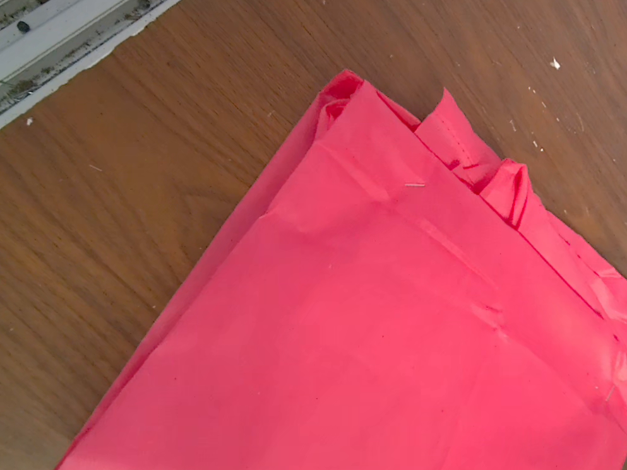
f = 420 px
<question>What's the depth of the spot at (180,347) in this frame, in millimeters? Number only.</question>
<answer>199</answer>
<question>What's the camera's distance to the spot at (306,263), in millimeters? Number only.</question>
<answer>210</answer>
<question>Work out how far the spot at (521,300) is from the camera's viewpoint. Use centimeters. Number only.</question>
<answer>23.0</answer>
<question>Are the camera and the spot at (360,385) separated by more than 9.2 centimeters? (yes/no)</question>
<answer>Yes</answer>
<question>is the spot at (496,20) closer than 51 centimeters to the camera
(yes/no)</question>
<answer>Yes</answer>
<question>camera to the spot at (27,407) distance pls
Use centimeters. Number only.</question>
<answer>19.3</answer>
